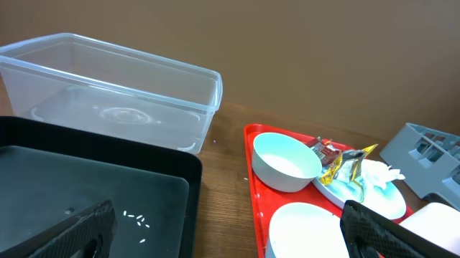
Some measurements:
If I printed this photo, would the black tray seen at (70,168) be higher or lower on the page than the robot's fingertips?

In the photo, the black tray seen at (70,168) appears higher than the robot's fingertips.

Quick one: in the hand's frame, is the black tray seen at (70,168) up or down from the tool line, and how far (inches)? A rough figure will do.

Go 4 inches down.

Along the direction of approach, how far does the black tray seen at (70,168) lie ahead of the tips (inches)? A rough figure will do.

Roughly 7 inches.

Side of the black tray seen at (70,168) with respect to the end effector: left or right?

I'd say left.

